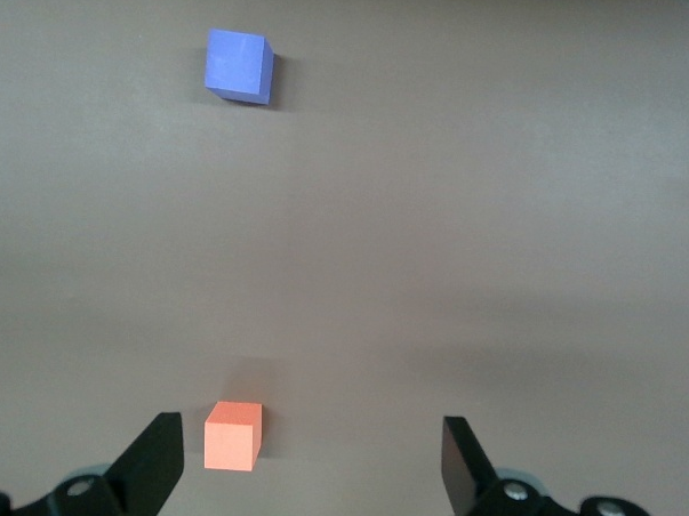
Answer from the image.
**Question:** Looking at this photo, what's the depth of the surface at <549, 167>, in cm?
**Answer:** 55.2

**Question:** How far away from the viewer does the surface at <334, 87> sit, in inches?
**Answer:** 21.1

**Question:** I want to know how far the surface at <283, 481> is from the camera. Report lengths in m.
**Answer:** 0.619

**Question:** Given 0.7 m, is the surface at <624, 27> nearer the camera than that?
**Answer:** yes

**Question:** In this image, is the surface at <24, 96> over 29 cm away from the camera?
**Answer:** yes

